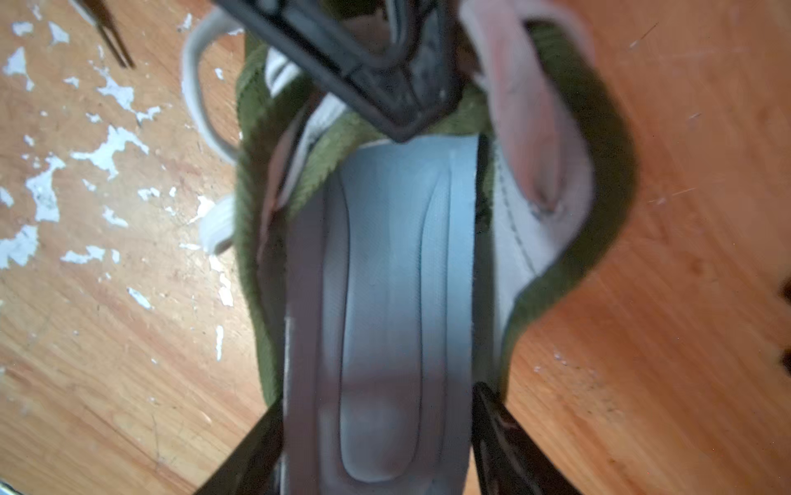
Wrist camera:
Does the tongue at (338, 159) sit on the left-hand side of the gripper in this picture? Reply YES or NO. YES
